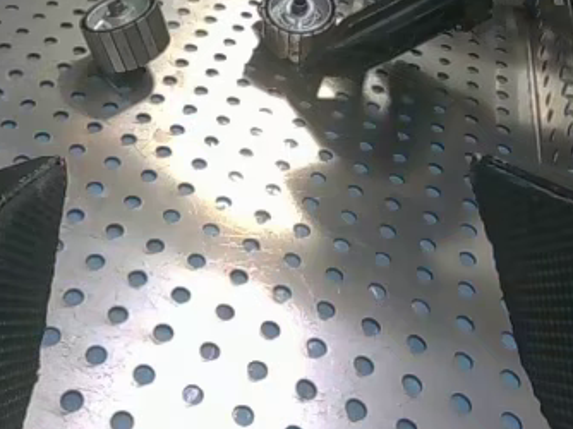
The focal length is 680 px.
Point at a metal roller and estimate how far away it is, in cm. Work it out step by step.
Pixel: (126, 36)
Endpoints: (89, 48), (161, 16)
Span in the image = sqrt((161 - 89)**2 + (48 - 16)**2) = 79 px
Physical span ~ 3.3 cm
Distance = focal length * physical span / span in the image = 680 * 3.3 / 79 = 28.4 cm
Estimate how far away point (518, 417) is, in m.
0.195
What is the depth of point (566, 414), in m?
0.078
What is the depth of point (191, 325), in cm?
20.4
